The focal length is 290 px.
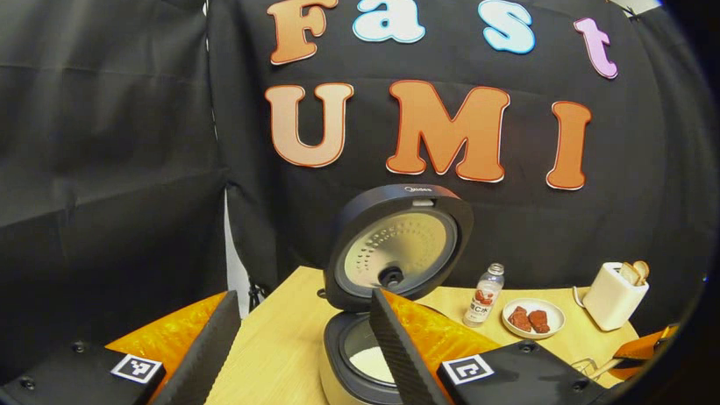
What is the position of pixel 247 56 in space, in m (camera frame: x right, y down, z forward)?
(-0.412, -0.648, 0.887)

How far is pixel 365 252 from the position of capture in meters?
0.421

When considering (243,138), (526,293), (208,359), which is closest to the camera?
(208,359)

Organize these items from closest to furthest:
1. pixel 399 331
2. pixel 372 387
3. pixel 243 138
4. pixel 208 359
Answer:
pixel 208 359, pixel 399 331, pixel 372 387, pixel 243 138

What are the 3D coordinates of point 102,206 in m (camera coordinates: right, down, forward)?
(-0.633, 0.028, 0.480)

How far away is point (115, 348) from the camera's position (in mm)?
61

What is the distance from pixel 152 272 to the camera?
65.8cm

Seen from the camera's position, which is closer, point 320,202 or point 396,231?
point 396,231

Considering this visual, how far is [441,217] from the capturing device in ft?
1.324

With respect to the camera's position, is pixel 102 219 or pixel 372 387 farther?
pixel 102 219

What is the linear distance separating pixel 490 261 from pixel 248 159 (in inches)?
37.08

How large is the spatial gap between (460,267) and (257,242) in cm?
77.7

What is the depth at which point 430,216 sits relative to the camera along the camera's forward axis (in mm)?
397

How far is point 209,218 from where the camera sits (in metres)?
0.916

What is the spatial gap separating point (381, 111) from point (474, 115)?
0.930 ft

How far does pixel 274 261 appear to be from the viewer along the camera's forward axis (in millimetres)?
1123

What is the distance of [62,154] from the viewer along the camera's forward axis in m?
0.359

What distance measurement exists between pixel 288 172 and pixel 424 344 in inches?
35.86

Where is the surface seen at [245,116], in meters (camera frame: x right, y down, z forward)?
(-0.416, -0.367, 0.934)

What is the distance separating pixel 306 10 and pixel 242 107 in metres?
0.487

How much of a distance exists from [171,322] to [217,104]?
3.465 ft

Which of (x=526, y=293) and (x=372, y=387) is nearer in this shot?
(x=372, y=387)

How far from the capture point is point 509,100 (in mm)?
706
